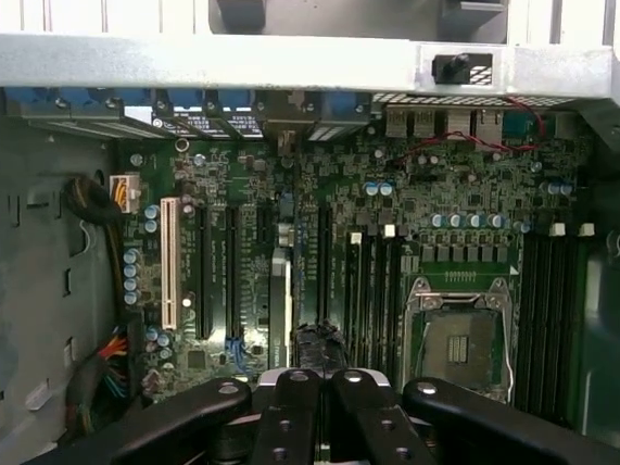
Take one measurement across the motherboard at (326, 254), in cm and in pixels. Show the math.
Real span ≈ 27.1 cm
Edge pixels: (124, 253), (522, 255)
Span in pixels = √((522 - 124)² + (255 - 253)²) = 398 px
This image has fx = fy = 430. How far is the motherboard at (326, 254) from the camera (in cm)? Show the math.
Depth = focal length × real span / span in pixels = 430 × 27.1 / 398 = 29.3 cm
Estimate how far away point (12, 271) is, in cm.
18.2
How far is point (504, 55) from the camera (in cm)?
13.7
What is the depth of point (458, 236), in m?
0.293
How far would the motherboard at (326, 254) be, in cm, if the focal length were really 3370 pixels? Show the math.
Depth = focal length × real span / span in pixels = 3370 × 27.1 / 398 = 229.5 cm
